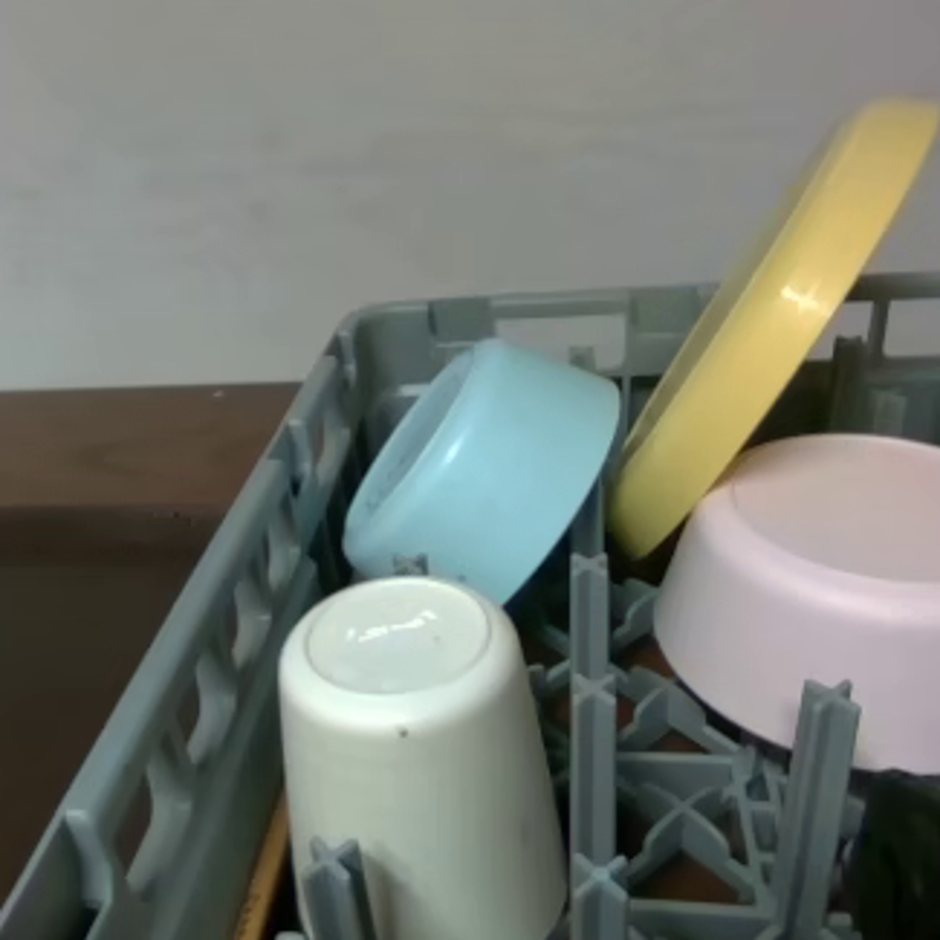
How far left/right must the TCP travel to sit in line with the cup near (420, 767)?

My estimate is 0.010 m right.

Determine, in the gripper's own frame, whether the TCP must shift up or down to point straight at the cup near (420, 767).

It's down in the gripper's frame.

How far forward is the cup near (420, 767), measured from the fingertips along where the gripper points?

Still 0.089 m.

